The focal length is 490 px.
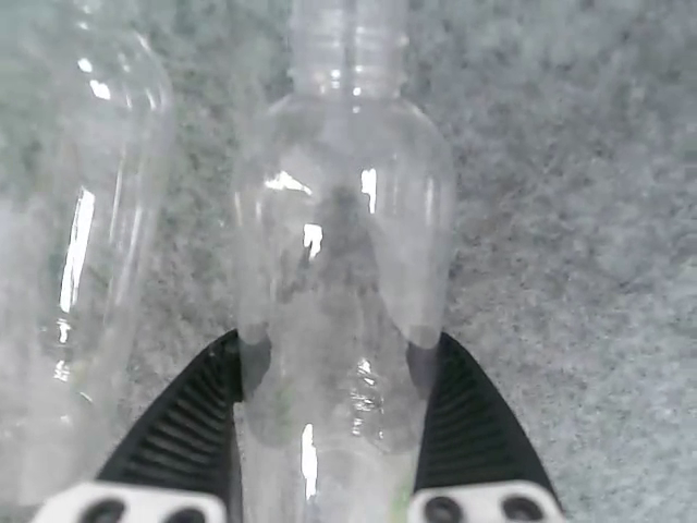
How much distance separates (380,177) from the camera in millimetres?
105

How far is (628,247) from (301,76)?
0.287ft

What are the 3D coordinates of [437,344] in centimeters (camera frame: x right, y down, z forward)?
(2.0, 2.0, 12.1)

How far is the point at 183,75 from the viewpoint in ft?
0.342

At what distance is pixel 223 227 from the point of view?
0.116 meters

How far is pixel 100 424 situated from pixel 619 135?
154 mm

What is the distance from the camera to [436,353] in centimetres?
12.0

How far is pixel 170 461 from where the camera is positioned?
85 millimetres

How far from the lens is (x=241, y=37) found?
0.101m

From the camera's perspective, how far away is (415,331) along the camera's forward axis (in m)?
0.121

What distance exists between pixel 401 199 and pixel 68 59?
7.6 centimetres

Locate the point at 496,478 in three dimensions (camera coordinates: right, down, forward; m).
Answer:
(0.023, 0.036, 0.082)

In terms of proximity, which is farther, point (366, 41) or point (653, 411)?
point (653, 411)

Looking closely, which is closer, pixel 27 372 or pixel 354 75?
pixel 354 75

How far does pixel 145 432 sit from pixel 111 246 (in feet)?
0.165

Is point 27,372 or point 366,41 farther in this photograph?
point 27,372

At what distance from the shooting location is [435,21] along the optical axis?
0.100 m

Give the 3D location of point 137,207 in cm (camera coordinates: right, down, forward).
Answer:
(-5.2, -1.3, 11.6)

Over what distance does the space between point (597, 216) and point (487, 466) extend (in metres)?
0.066

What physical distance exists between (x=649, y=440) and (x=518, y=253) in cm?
7.6

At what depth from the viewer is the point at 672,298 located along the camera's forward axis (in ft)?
0.415
